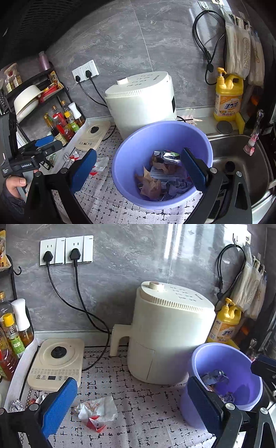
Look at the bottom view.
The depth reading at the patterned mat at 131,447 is 0.234 metres.
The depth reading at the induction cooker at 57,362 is 0.374 metres.
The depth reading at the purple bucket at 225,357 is 0.322 metres.
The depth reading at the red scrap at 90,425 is 0.249 metres.
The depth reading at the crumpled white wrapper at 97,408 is 0.295 metres.
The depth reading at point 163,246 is 0.380 metres.
